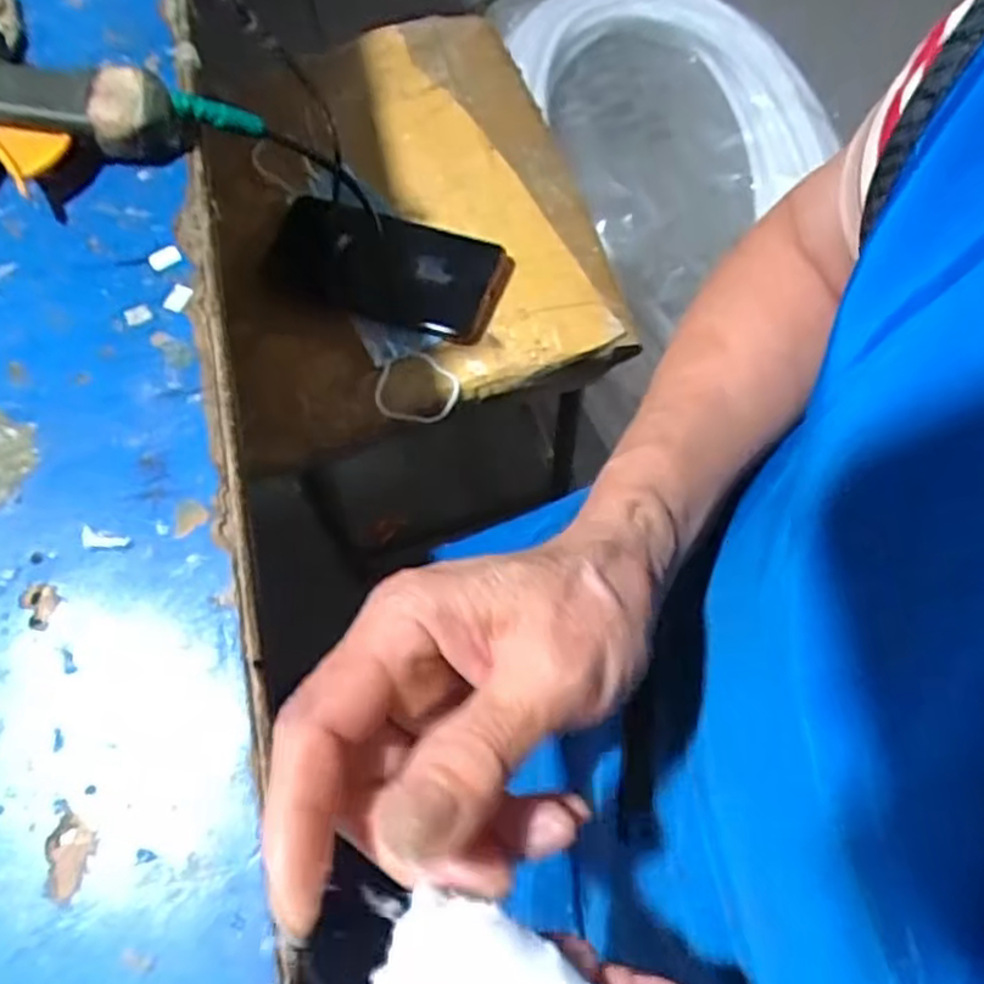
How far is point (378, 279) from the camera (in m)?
0.576
